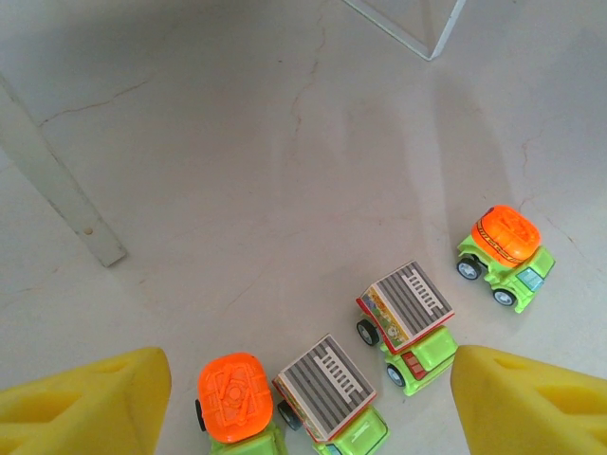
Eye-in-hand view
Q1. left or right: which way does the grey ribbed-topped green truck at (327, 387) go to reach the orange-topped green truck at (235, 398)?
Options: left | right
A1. left

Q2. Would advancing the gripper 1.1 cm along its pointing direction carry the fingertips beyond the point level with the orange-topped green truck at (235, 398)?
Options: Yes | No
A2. No

